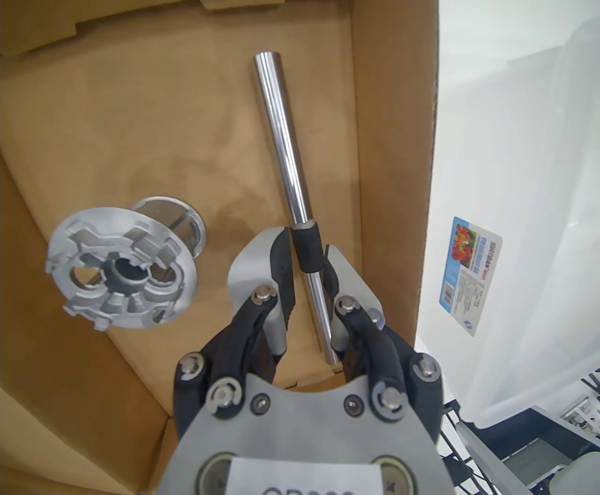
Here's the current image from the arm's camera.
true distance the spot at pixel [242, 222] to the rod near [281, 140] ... 5.8 centimeters.
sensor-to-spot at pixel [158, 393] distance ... 19.8 centimeters.
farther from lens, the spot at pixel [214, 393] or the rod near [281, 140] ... The rod near [281, 140].
